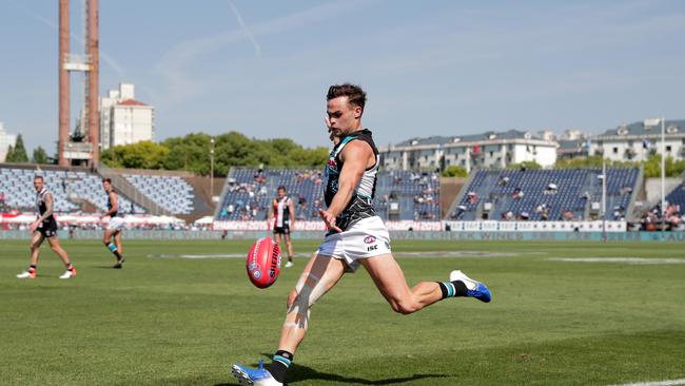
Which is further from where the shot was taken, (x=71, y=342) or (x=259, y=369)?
(x=71, y=342)

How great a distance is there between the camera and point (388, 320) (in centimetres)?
1317

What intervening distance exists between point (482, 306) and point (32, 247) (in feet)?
37.4

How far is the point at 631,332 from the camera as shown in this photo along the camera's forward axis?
11844mm

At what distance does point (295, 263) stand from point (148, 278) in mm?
9743

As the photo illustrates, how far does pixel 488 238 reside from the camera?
77.7 metres

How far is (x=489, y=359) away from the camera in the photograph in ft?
31.1

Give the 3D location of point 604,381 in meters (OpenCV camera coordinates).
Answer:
(2.22, 1.60, 8.12)

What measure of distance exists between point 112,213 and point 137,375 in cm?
1744

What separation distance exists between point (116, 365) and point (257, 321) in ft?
13.8

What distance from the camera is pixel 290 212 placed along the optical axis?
2919cm

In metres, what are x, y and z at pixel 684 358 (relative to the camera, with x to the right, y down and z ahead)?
(3.42, 1.65, 9.56)

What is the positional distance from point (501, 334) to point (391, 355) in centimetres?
231

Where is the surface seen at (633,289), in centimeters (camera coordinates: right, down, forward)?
(586, 194, 1927)

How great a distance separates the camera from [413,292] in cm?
827

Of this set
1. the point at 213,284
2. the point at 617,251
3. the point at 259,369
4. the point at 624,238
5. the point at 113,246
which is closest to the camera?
the point at 259,369

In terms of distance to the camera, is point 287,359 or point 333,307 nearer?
point 287,359

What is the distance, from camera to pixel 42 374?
8477 mm

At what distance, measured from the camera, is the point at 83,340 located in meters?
10.9

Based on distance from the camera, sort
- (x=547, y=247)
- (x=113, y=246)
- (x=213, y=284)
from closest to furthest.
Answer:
(x=213, y=284), (x=113, y=246), (x=547, y=247)

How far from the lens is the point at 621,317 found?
13688mm

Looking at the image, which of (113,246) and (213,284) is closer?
(213,284)

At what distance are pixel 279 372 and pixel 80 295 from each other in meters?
10.6
